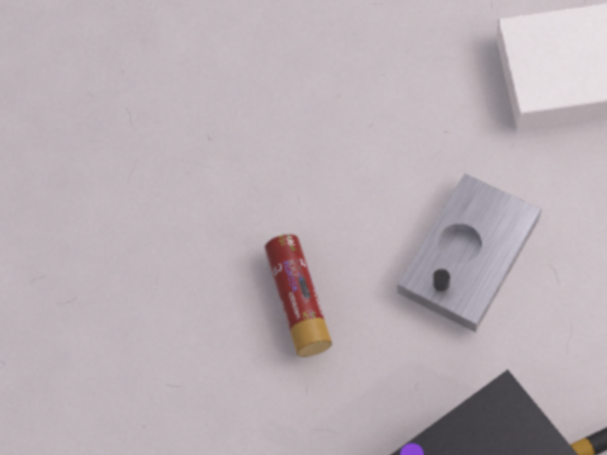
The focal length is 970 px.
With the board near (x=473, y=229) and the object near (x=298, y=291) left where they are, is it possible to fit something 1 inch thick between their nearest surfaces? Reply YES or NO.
YES.
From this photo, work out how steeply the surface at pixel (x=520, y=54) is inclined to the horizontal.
~0 deg.
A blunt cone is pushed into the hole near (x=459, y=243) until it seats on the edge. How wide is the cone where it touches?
~1 inch.
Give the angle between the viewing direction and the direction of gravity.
~27 deg.
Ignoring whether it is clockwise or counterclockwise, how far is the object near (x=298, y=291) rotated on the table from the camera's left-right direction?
~74 deg.
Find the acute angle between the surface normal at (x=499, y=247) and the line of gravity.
~0 deg.
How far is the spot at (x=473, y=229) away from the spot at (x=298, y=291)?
~4 inches.
